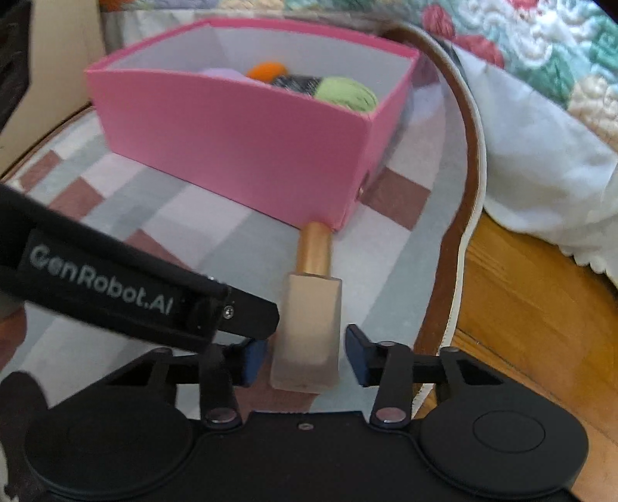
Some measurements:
Q: Which of the point at (468, 422) and the point at (150, 185) is the camera farther from?
A: the point at (150, 185)
Q: Under 40 cm from the camera, the point at (286, 267)?
A: yes
Q: Roughly how far is the point at (445, 216) from the point at (231, 235) in the actual scene?
A: 19.4 cm
Q: What is the Euclidean distance between the point at (468, 422) and the point at (179, 51)?
A: 41.2 cm
